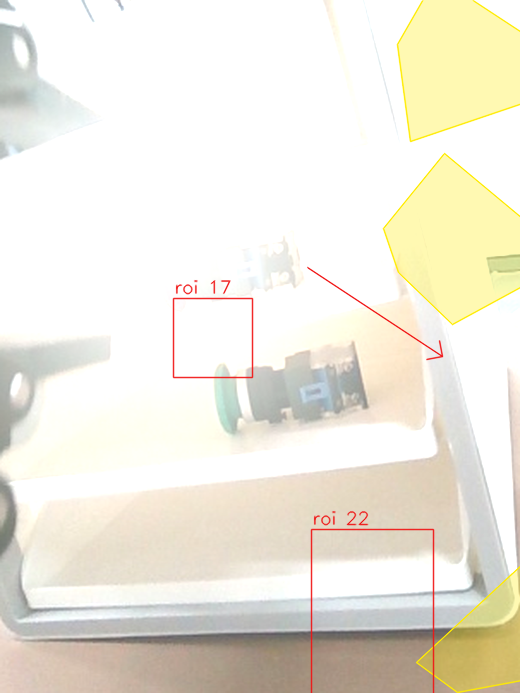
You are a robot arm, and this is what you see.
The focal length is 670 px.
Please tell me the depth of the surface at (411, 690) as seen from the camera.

11.2 inches

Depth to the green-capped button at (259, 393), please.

13.9 inches

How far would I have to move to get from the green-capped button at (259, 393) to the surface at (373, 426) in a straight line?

2.8 inches

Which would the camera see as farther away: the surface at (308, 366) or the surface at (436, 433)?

The surface at (308, 366)

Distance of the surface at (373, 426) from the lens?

12.1 inches

